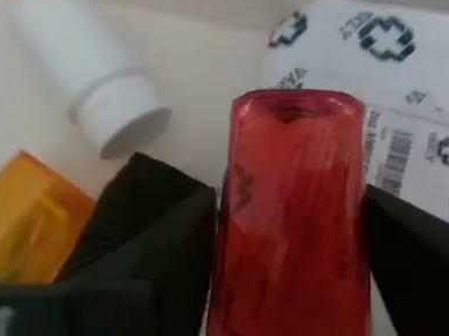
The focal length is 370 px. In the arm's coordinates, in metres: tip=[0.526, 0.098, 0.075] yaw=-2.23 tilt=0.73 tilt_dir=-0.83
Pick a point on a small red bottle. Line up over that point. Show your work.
Small red bottle: pixel (289, 208)
Going straight down, the gripper lands at: (283, 196)
Error right in the picture ≈ -0.004 m
Error up in the picture ≈ -0.007 m
Picture right, in the arm's axes = (cos(yaw), sin(yaw)) = (cos(-2.23), sin(-2.23)) = (-0.612, -0.790)
Picture up, in the arm's axes = (-sin(yaw), cos(yaw)) = (0.790, -0.612)
Move = error right * picture right + error up * picture up = -0.004 * (-0.612, -0.790) + (-0.007) * (0.790, -0.612) = (-0.003, 0.007) m
New position = tip + move = (0.526, 0.098) + (-0.003, 0.007) = (0.523, 0.105) m
Length of the move = sqrt((-0.003)^2 + 0.007^2) = 0.008 m
Lined up before moving (within 0.02 m)? 0.008 < 0.02, so yes
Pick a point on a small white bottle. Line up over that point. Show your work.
Small white bottle: pixel (90, 71)
Going straight down, the gripper lands at: (283, 196)
Error right in the picture ≈ -0.085 m
Error up in the picture ≈ 0.080 m
Picture right, in the arm's axes = (cos(yaw), sin(yaw)) = (cos(-2.23), sin(-2.23)) = (-0.612, -0.790)
Picture up, in the arm's axes = (-sin(yaw), cos(yaw)) = (0.790, -0.612)
Move = error right * picture right + error up * picture up = -0.085 * (-0.612, -0.790) + 0.080 * (0.790, -0.612) = (0.115, 0.018) m
New position = tip + move = (0.526, 0.098) + (0.115, 0.018) = (0.641, 0.116) m
Length of the move = sqrt(0.115^2 + 0.018^2) = 0.116 m
Lined up before moving (within 0.02 m)? 0.116 >= 0.02, so no
